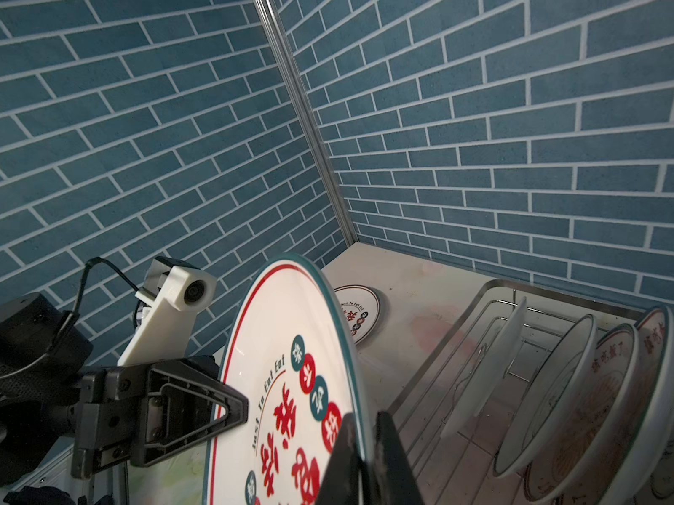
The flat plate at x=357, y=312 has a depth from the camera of 63.3 cm.
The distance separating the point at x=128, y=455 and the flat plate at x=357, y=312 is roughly 47.4 cm.
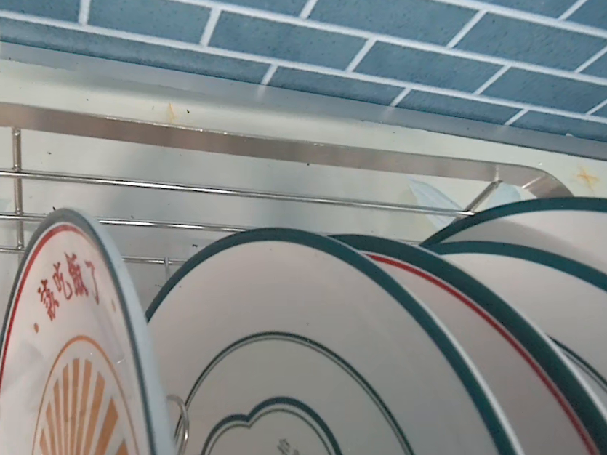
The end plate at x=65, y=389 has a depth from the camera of 14.4 cm.
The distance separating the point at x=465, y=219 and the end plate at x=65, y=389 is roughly 17.5 cm.
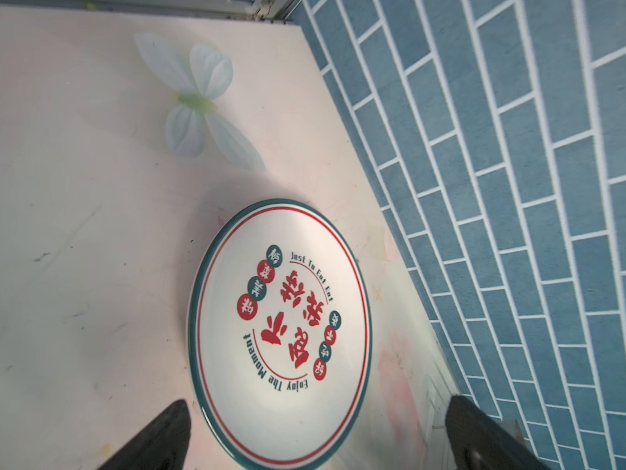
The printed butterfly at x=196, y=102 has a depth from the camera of 21.8 cm.
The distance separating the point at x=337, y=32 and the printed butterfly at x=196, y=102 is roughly 25.6 cm.
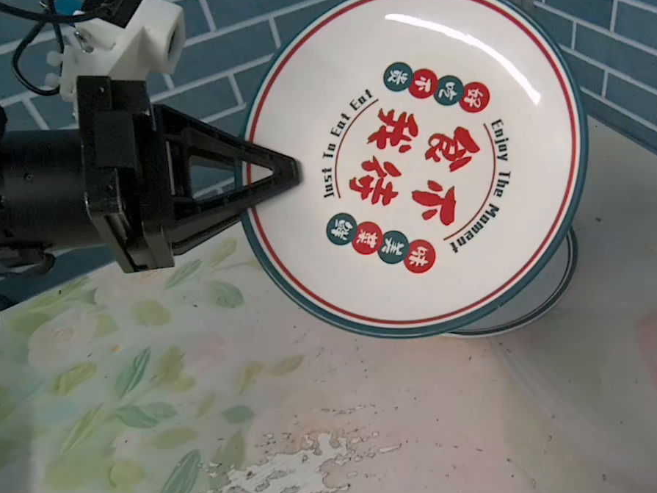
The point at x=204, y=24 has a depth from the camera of 56.5 cm.
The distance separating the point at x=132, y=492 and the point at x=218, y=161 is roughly 27.0 cm.
